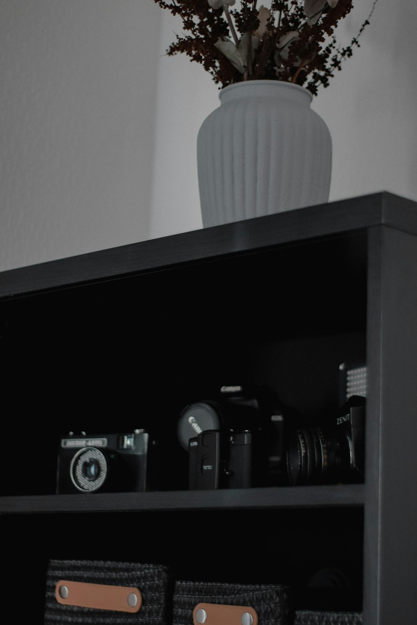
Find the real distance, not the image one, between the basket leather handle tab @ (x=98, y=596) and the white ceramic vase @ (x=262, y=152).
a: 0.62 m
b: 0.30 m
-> a
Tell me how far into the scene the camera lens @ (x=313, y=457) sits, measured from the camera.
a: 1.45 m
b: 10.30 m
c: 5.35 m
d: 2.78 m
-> a
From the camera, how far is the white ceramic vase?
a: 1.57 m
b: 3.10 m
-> a
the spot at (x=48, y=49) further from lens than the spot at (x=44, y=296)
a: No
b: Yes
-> b
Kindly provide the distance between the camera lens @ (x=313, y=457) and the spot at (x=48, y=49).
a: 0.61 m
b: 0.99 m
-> b
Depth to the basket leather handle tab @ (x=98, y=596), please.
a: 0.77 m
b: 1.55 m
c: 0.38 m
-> b
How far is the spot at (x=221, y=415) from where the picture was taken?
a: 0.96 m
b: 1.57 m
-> b
